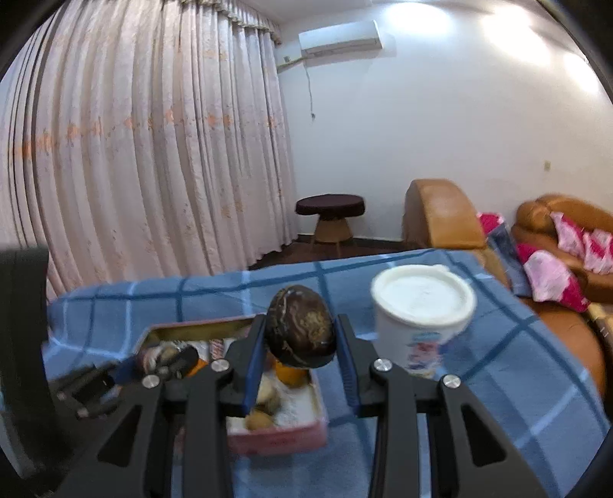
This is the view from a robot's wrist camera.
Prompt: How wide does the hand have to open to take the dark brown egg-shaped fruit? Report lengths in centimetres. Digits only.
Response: 3.2

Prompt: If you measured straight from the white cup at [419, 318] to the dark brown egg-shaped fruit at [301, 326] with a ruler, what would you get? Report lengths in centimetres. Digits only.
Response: 10.7

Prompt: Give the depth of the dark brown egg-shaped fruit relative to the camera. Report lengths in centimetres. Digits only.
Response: 10.2

